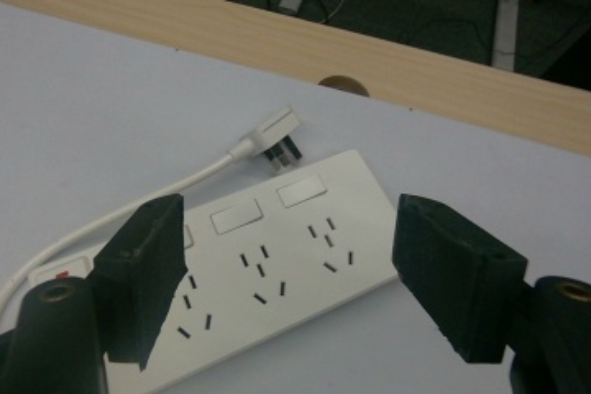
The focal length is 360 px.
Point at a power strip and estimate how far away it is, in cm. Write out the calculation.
Position in the image: (289, 240)
Opposite edges: (207, 204), (270, 338)
Span in the image = sqrt((270 - 207)^2 + (338 - 204)^2) = 148 px
Real span: about 8.4 cm
Distance = focal length * real span / span in the image = 360 * 8.4 / 148 = 20.4 cm
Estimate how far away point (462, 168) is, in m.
0.26
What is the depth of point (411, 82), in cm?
32.4
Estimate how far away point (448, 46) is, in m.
1.20
